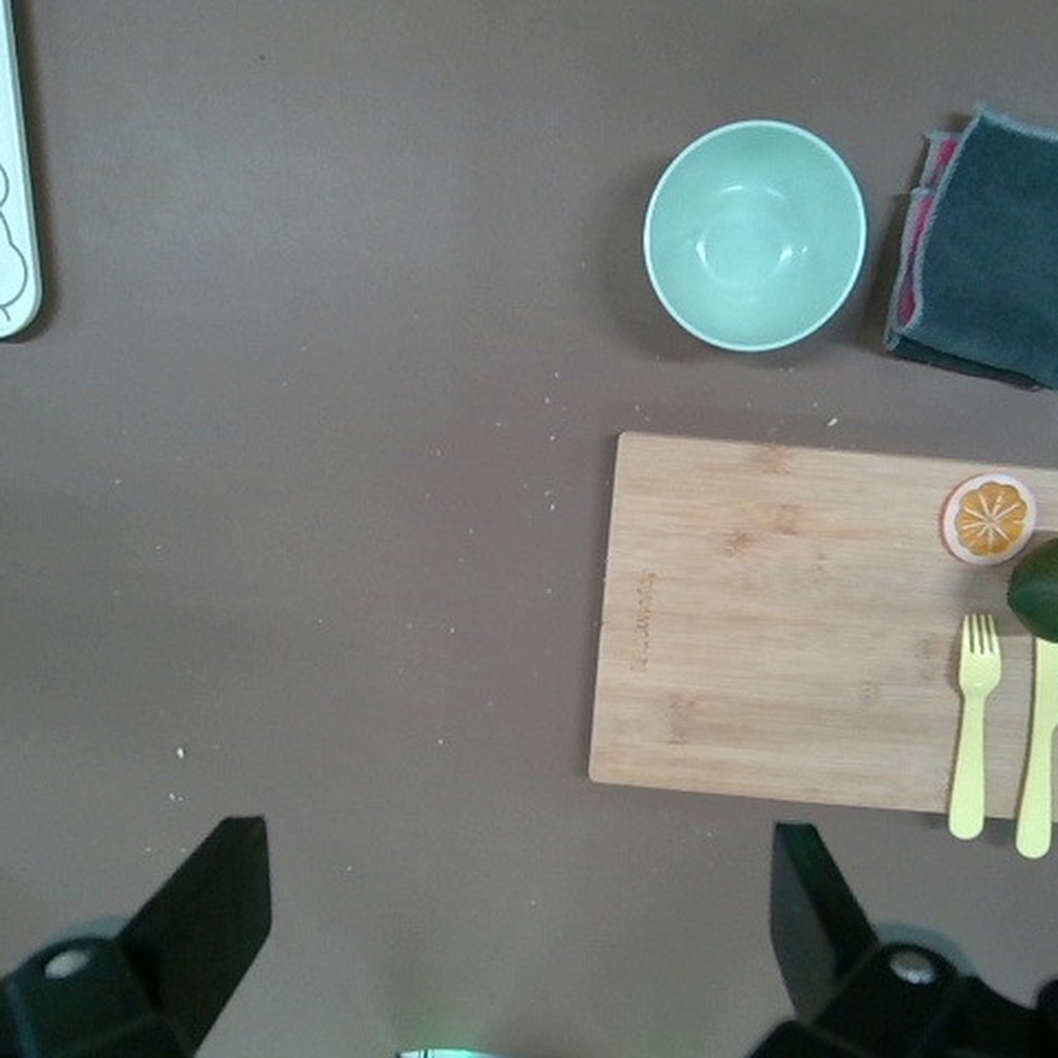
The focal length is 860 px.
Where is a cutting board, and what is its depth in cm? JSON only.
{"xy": [787, 596], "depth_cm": 54.1}
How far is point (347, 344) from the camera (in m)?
0.53
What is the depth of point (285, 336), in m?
0.53
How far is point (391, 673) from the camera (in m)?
0.58
